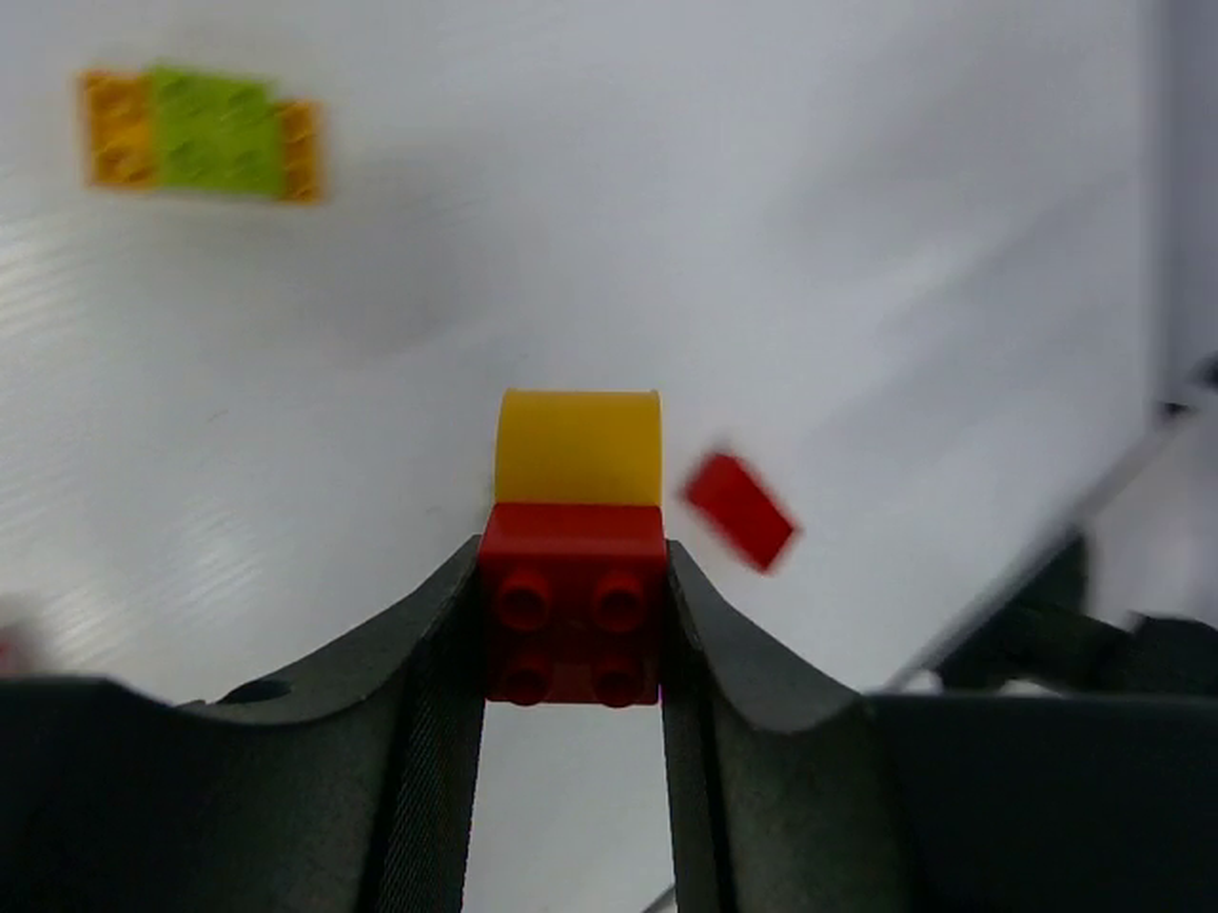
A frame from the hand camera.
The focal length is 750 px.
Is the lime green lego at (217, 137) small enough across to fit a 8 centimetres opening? Yes
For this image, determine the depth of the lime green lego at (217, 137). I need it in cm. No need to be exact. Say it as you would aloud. Twenty-one centimetres
